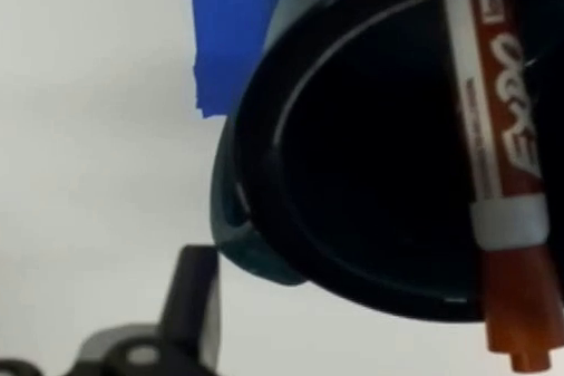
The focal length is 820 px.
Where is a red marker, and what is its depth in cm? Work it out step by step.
Position in the image: (521, 297)
Opposite edges: (473, 186), (540, 175)
Span in pixels = √((540 − 473)² + (186 − 175)²) = 68 px
True span ≈ 1.5 cm
Depth = focal length × true span / span in pixels = 820 × 1.5 / 68 = 18.1 cm
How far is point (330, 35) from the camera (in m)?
0.149
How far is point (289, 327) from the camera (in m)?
0.370
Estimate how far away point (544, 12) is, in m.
0.232
